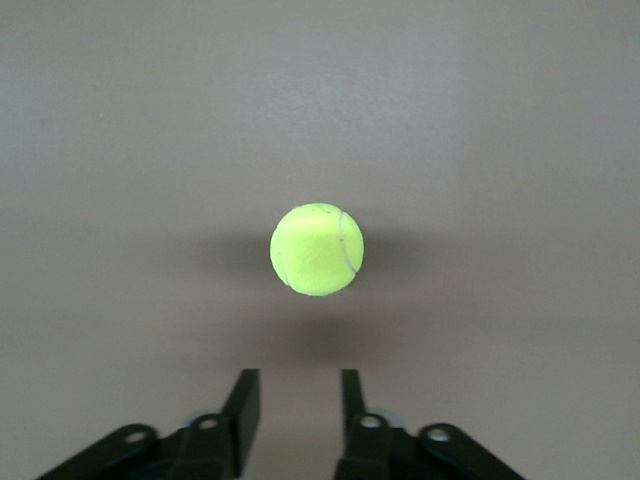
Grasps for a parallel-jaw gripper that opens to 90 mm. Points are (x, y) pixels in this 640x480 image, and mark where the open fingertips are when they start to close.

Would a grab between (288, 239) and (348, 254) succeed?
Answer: No

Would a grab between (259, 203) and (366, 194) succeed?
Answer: No

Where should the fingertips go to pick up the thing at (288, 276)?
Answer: [[260, 235], [375, 258]]

